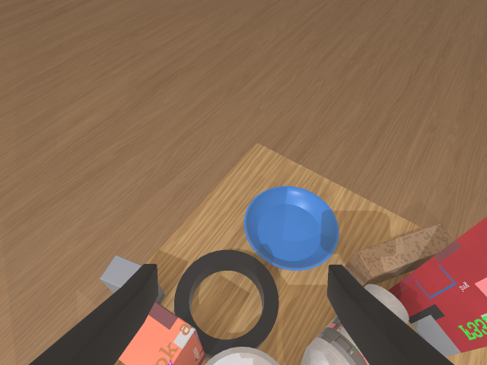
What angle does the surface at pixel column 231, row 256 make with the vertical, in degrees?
~90 degrees
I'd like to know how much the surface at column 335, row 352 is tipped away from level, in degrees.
~15 degrees
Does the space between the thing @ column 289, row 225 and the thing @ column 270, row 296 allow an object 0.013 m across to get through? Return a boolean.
false
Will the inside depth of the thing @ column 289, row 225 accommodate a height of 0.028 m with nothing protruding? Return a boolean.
false
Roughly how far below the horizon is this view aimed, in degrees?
~54 degrees
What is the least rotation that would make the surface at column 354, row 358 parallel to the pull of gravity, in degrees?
~74 degrees
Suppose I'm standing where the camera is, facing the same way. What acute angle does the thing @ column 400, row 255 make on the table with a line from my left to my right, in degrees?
~19 degrees
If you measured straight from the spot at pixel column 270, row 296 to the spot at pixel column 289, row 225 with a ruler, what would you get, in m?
~0.102 m
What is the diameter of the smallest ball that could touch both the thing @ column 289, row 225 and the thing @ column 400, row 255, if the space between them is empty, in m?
~0.019 m
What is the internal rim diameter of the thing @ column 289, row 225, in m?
~0.109 m
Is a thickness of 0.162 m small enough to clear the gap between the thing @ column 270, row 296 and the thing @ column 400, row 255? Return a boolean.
false
